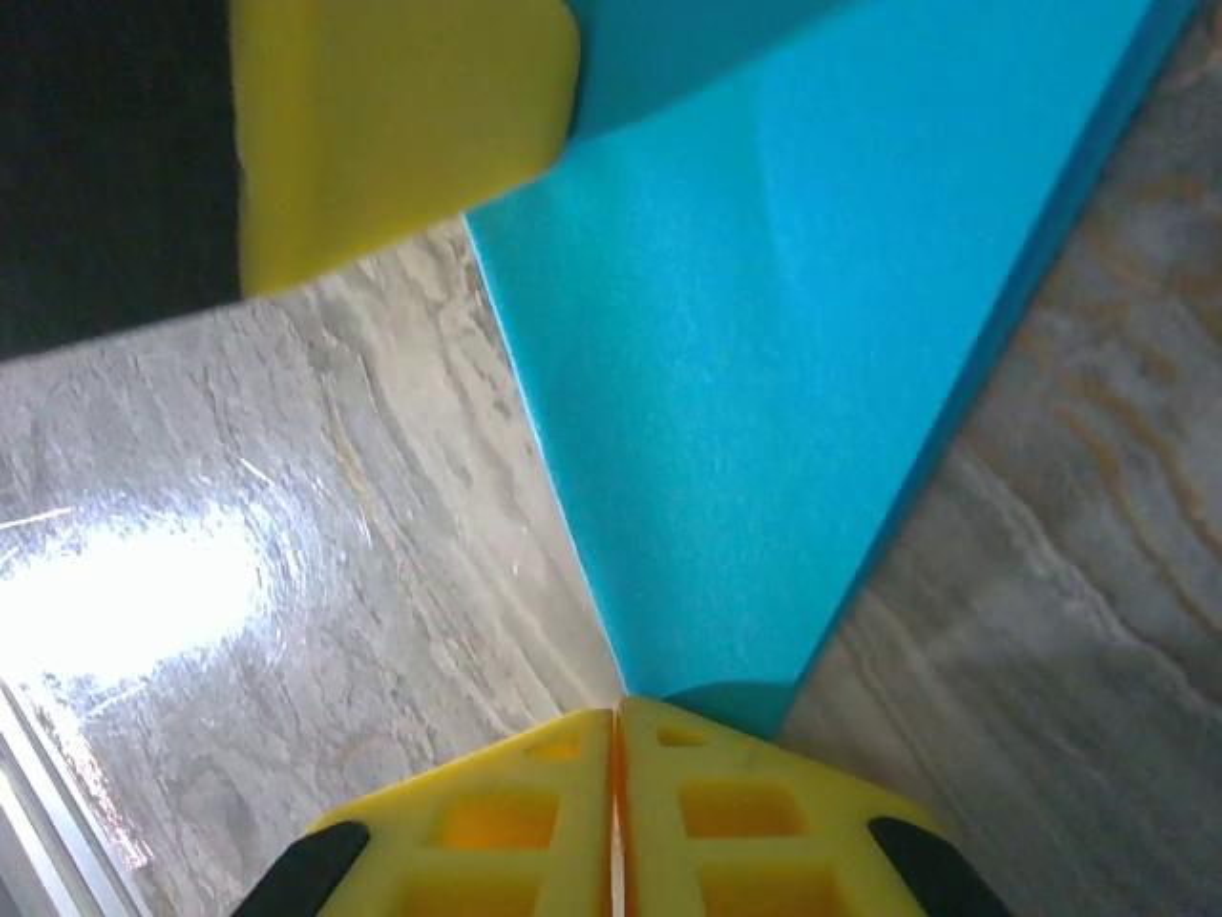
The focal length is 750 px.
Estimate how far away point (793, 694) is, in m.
0.08
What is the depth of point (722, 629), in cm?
8.2
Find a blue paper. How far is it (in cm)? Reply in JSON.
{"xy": [770, 272], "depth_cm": 7.1}
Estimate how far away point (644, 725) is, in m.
0.08
